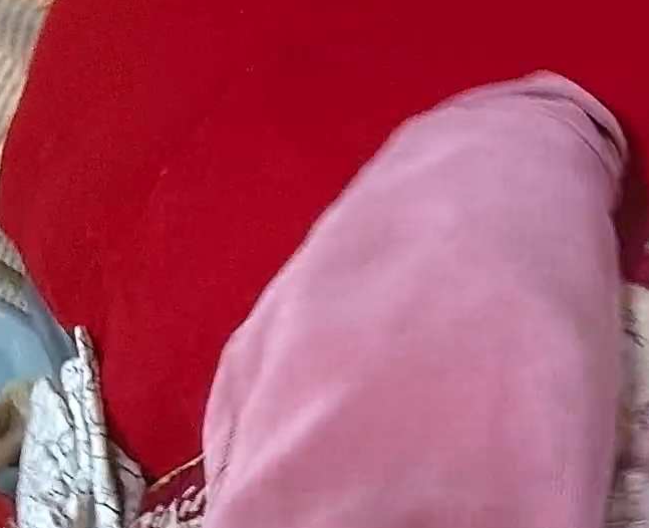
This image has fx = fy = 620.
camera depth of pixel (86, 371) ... 0.78 metres
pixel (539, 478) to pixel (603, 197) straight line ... 0.14 metres
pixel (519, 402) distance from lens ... 0.17 metres
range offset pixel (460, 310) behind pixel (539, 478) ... 0.04 metres
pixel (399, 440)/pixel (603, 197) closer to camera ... pixel (399, 440)
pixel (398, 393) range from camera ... 0.18 metres
